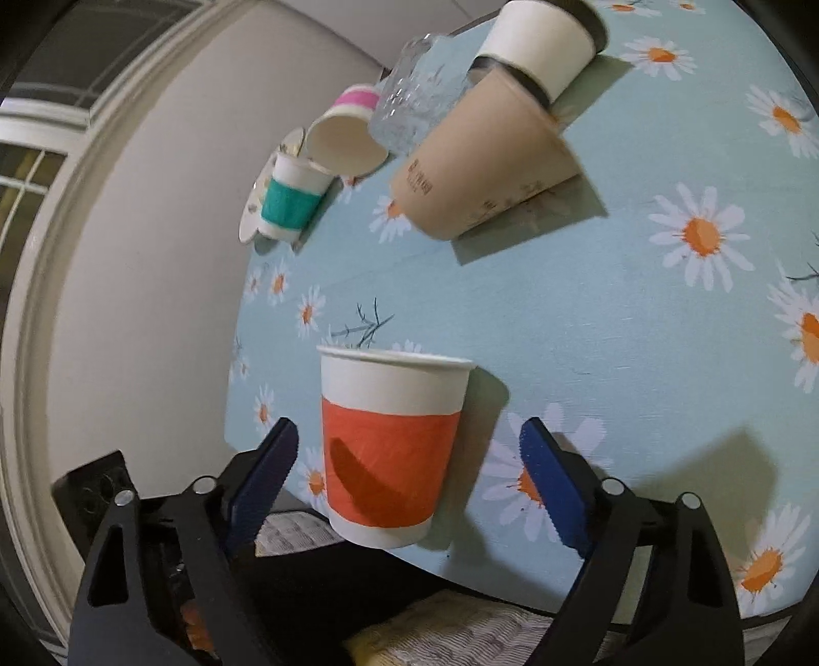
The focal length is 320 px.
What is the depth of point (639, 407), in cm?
10.0
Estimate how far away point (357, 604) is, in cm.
27.5
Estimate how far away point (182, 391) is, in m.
0.59
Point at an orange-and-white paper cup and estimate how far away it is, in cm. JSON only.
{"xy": [390, 408], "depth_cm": 11.6}
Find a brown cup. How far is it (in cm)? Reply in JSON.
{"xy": [499, 149], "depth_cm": 11.0}
